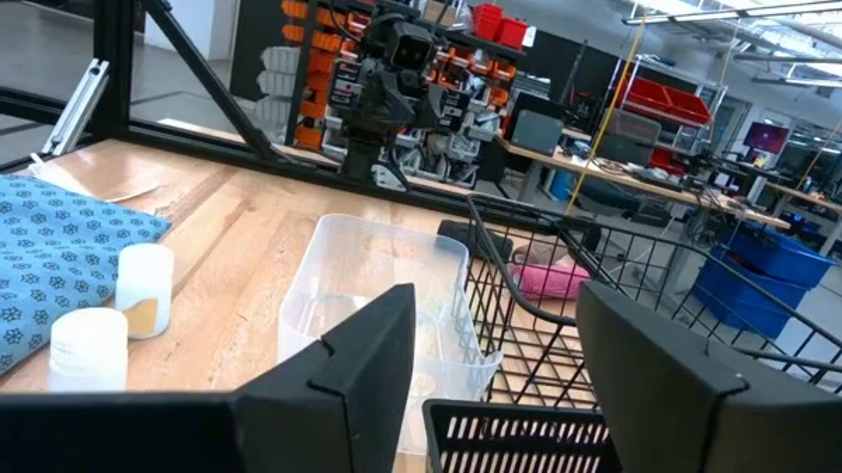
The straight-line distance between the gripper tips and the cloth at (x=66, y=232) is 414 mm.
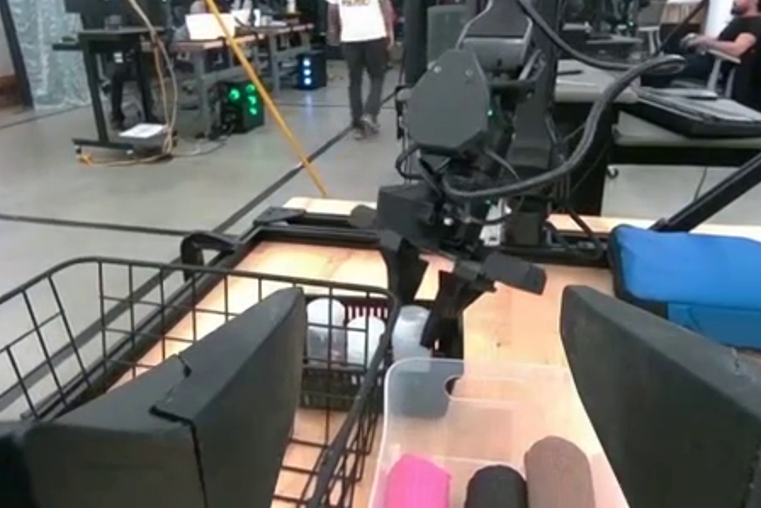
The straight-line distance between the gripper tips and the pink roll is 264 mm.
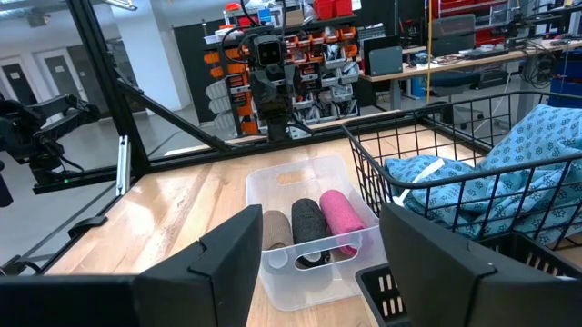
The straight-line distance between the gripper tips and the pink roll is 249 mm.
